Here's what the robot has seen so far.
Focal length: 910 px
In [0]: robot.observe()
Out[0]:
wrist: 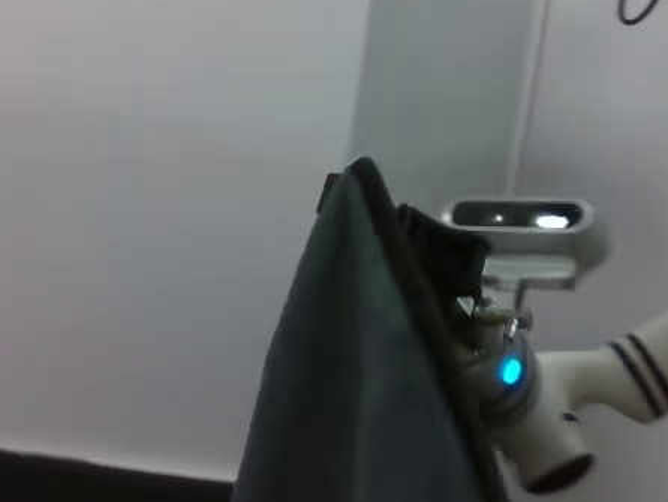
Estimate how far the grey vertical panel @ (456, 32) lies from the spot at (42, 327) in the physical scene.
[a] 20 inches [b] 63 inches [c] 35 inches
[a]
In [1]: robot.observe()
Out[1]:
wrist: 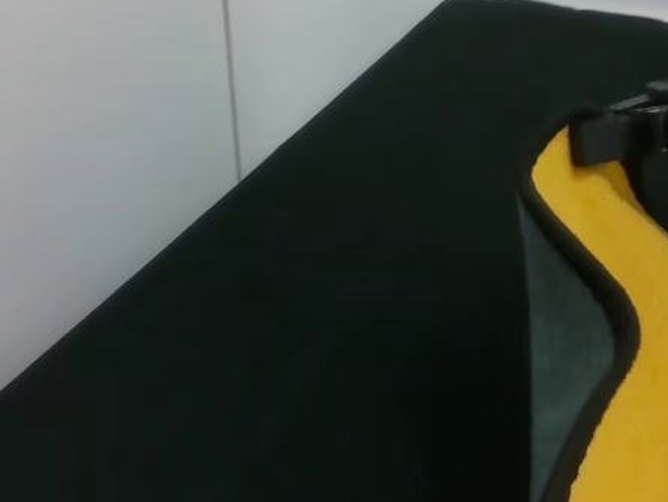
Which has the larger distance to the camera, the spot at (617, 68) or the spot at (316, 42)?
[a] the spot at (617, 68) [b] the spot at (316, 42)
[a]
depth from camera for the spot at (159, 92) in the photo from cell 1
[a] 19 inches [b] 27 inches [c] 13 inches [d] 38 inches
[a]
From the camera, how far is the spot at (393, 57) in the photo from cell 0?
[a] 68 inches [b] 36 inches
[b]
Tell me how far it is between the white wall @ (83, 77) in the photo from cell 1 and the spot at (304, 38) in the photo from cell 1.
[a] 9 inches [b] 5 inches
[a]
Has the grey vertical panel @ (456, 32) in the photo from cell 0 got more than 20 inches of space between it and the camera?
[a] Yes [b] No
[a]
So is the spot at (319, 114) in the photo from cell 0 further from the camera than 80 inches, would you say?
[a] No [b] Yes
[a]
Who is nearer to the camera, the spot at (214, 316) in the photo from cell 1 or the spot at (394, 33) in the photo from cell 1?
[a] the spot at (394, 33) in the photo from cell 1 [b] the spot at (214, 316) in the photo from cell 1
[b]
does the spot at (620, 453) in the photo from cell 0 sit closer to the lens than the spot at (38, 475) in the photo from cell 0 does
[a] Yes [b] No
[b]
